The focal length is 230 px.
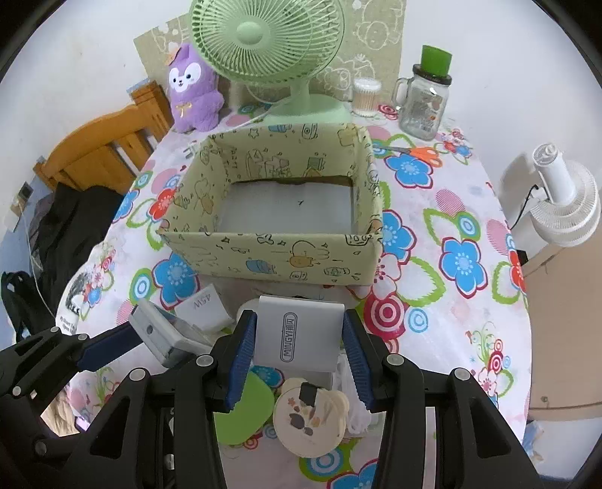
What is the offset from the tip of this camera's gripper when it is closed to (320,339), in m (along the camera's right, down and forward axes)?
(0.010, 0.005, -0.016)

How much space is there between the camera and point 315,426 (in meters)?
0.160

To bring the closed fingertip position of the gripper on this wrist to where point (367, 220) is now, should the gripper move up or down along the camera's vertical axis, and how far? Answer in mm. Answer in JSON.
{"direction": "up", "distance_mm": 67}

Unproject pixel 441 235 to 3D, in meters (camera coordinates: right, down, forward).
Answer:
(0.188, -0.029, 0.263)

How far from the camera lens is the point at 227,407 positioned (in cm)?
6.3

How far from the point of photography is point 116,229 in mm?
327

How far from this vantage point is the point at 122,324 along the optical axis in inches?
4.32

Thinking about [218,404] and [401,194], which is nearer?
[218,404]

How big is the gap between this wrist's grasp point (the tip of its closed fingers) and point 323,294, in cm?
12.0

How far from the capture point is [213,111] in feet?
1.294

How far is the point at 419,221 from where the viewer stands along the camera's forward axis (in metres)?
0.276

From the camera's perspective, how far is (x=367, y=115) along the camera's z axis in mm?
392

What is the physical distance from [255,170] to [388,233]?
0.622ft

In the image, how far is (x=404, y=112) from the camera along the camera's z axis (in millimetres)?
337

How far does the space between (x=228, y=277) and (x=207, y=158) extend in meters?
0.146

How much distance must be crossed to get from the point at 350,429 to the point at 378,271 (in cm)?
17.1

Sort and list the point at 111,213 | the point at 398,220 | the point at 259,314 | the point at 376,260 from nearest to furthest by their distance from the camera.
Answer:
the point at 259,314
the point at 376,260
the point at 398,220
the point at 111,213

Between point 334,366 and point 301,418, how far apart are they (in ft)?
0.349

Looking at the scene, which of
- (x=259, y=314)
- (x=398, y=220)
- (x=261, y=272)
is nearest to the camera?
(x=259, y=314)

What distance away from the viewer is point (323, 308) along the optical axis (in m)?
0.117

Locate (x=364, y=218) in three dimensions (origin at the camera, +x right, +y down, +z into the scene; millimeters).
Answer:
(59, -35, 202)

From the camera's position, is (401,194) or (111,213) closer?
(401,194)

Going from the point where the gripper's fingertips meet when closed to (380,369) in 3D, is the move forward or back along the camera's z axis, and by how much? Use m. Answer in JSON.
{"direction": "back", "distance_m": 0.059}

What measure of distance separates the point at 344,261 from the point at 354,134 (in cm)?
15.0

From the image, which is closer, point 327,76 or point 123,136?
point 327,76

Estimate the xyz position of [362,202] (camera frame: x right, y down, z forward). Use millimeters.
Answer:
(61, -53, 215)

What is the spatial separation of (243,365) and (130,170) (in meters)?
0.899
